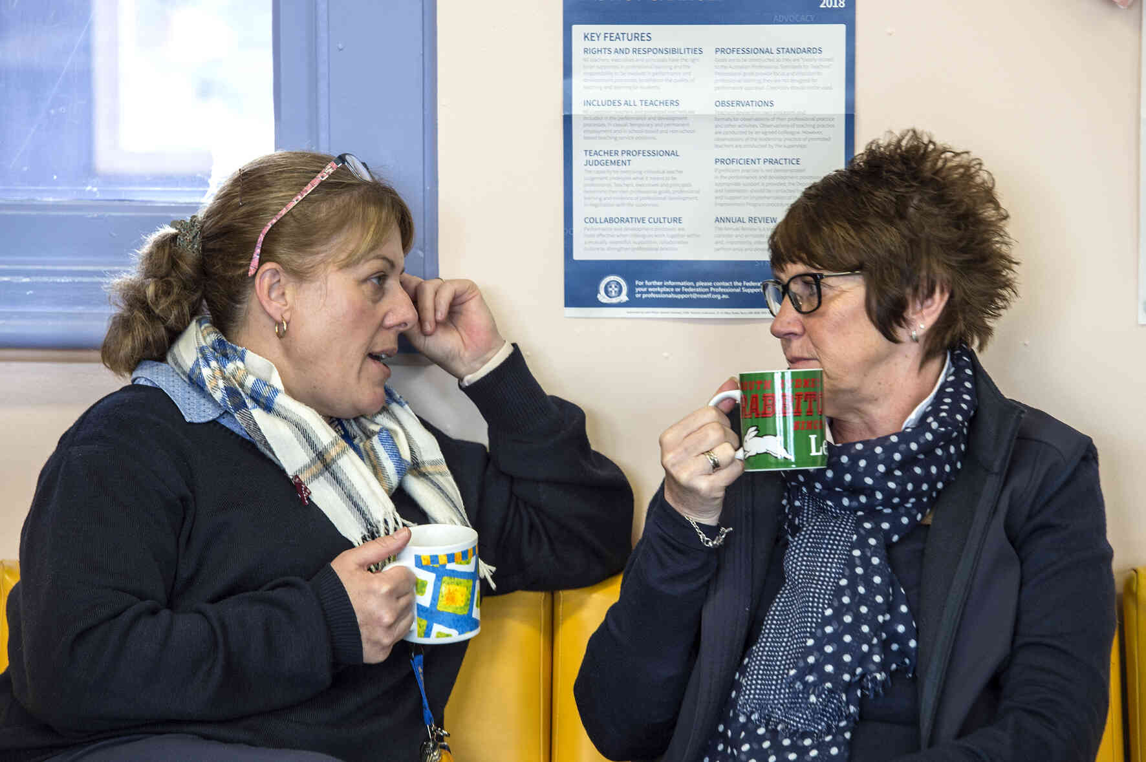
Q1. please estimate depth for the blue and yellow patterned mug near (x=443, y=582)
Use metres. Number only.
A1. 1.44

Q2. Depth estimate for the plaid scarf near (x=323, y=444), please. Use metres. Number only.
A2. 1.53

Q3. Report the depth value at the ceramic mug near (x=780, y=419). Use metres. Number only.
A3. 1.35

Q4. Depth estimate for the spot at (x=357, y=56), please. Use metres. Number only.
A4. 1.77

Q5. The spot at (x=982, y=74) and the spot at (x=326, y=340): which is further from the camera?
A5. spot at (x=982, y=74)

